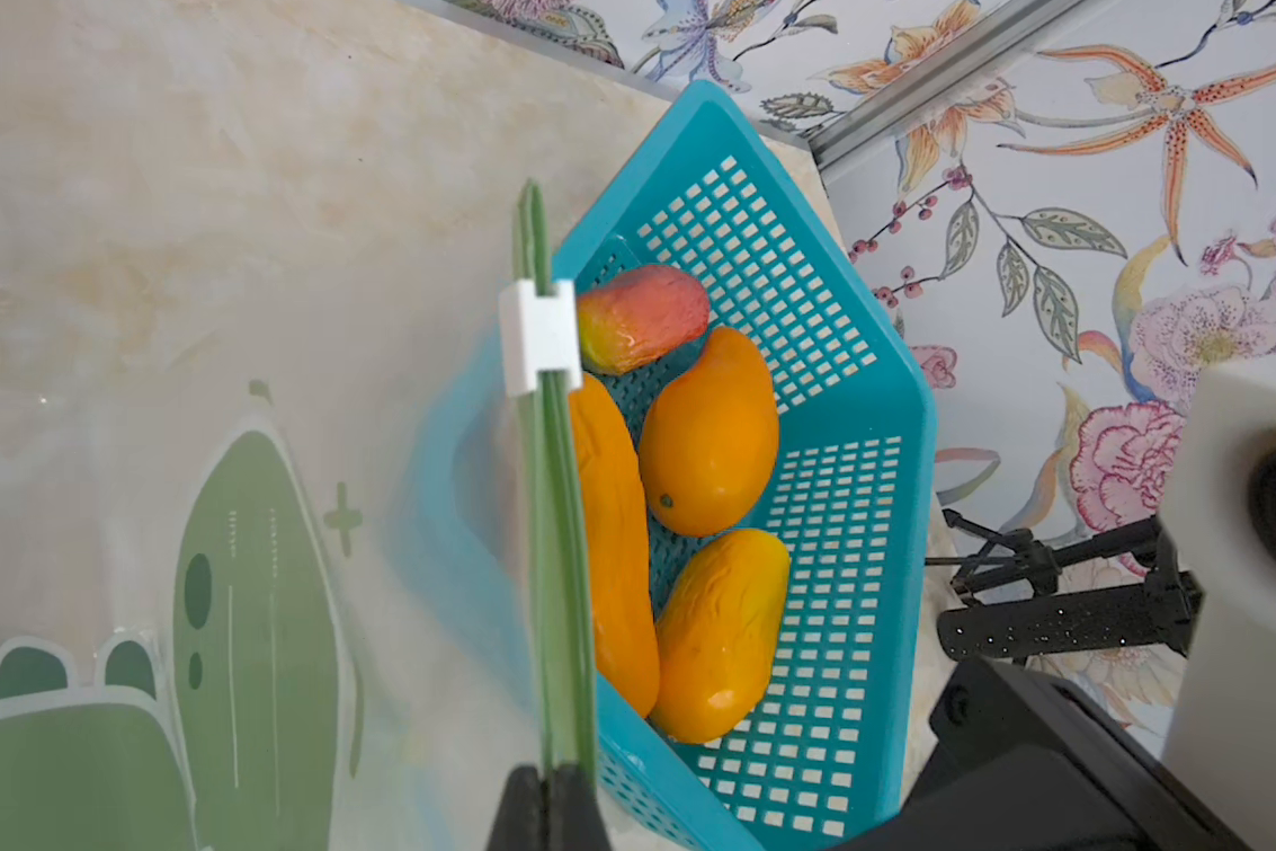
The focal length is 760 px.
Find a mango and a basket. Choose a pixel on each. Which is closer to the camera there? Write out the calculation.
Mango: pixel (647, 312), depth ≈ 43.3 cm
Basket: pixel (759, 797), depth ≈ 35.7 cm
Depths: 35.7 < 43.3
Closer: basket
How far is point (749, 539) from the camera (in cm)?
42.1
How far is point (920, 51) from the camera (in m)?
0.754
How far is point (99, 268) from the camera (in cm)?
29.4
